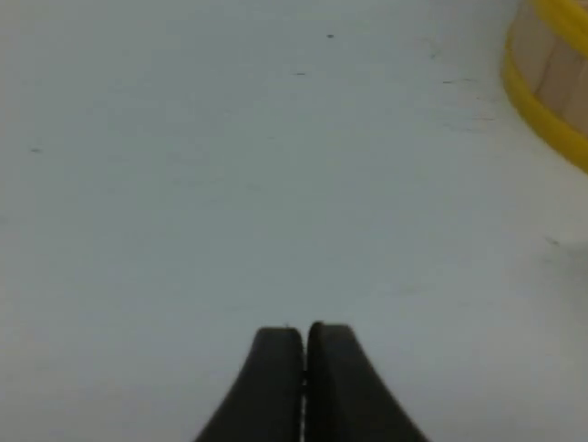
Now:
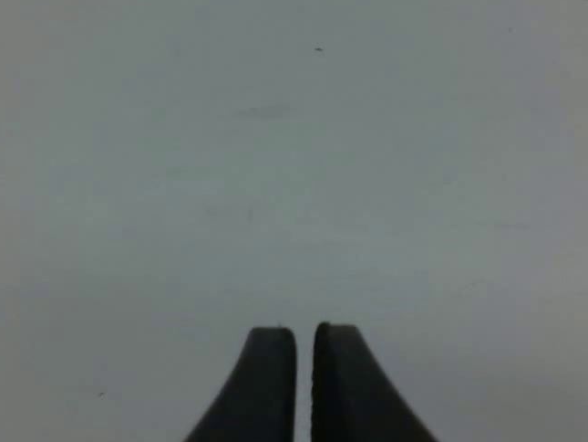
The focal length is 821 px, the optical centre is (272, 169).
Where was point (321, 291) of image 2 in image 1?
[28, 419]
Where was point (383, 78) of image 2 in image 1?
[93, 177]
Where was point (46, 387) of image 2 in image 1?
out of view
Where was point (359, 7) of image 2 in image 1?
[68, 104]
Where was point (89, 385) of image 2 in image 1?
out of view
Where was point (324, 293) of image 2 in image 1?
[32, 421]
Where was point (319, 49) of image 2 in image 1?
[26, 153]
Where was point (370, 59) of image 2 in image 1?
[80, 158]
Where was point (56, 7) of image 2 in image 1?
out of view
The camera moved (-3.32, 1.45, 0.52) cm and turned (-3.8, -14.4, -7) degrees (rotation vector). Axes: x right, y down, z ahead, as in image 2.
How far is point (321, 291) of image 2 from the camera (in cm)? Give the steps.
Match in image 1: (28, 419)
Lens distortion: small
Without the rotation = (28, 419) rotated by (3.8, 14.4, 7) degrees = (220, 334)
Parallax in x = 220 - 321 = -101 px
Pixels from centre = 220 - 272 = -52 px
Depth = (focal length * move right - pixels from centre * move ahead) / parallax = (821 * (-3.32) - (-52) * 0.52) / (-101) = (-2725.72 - (-27.04)) / (-101) = -2698.68 / (-101) = 26.7 cm
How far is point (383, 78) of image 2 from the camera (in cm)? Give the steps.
Match in image 1: (93, 177)
Lens distortion: small
Without the rotation = (93, 177) rotated by (3.8, 14.4, 7) degrees = (305, 114)
Parallax in x = 305 - 383 = -78 px
Pixels from centre = 305 - 272 = 33 px
Depth = (focal length * move right - pixels from centre * move ahead) / parallax = (821 * (-3.32) - 33 * 0.52) / (-78) = (-2725.72 - 17.16) / (-78) = -2742.88 / (-78) = 35.2 cm
